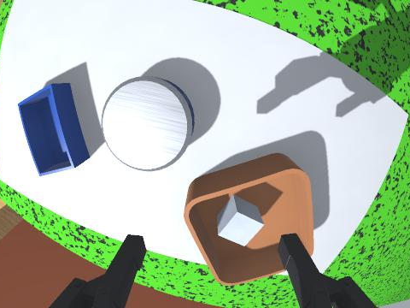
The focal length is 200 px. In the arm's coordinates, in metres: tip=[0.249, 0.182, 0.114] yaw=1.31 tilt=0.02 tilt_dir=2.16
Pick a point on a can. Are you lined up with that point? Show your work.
Can: at (148, 123)
Where the gripper would land: (210, 169)
Gap right in the picture ≈ -0.052 m
Gap up in the picture ≈ 0.056 m
Picture right, in the arm's axes = (cos(yaw), sin(yaw)) = (cos(1.31), sin(1.31)) = (0.258, 0.966)
Picture up, in the arm's axes = (-sin(yaw), cos(yaw)) = (-0.966, 0.258)
Move = gap right · picture right + gap up · picture up = -0.052 · (0.258, 0.966) + 0.056 · (-0.966, 0.258) = (-0.068, -0.036) m
Target = tip + move = (0.249, 0.182) + (-0.068, -0.036) = (0.181, 0.146) m
Distance to move = √((-0.068)² + (-0.036)²) = 0.077 m
Lined up (within 0.02 m)? 0.077 ≥ 0.02, so no
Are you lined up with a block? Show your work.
Block: at (239, 221)
Where the gripper would land: (210, 169)
Gap right in the picture ≈ 0.028 m
Gap up in the picture ≈ -0.040 m
Picture right, in the arm's axes = (cos(yaw), sin(yaw)) = (cos(1.31), sin(1.31)) = (0.258, 0.966)
Picture up, in the arm's axes = (-sin(yaw), cos(yaw)) = (-0.966, 0.258)
Move = gap right · picture right + gap up · picture up = 0.028 · (0.258, 0.966) + (-0.040) · (-0.966, 0.258) = (0.046, 0.017) m
Target = tip + move = (0.249, 0.182) + (0.046, 0.017) = (0.295, 0.199) m
Distance to move = √(0.046² + 0.017²) = 0.049 m
Lined up (within 0.02 m)? 0.049 ≥ 0.02, so no
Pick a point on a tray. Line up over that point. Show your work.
Tray: at (273, 204)
Where the gripper would land: (210, 169)
Gap right in the picture ≈ 0.074 m
Gap up in the picture ≈ -0.045 m
Picture right, in the arm's axes = (cos(yaw), sin(yaw)) = (cos(1.31), sin(1.31)) = (0.258, 0.966)
Picture up, in the arm's axes = (-sin(yaw), cos(yaw)) = (-0.966, 0.258)
Move = gap right · picture right + gap up · picture up = 0.074 · (0.258, 0.966) + (-0.045) · (-0.966, 0.258) = (0.063, 0.060) m
Target = tip + move = (0.249, 0.182) + (0.063, 0.060) = (0.312, 0.242) m
Distance to move = √(0.063² + 0.060²) = 0.087 m
Already lined up (within 0.02 m)? 0.087 ≥ 0.02, so no
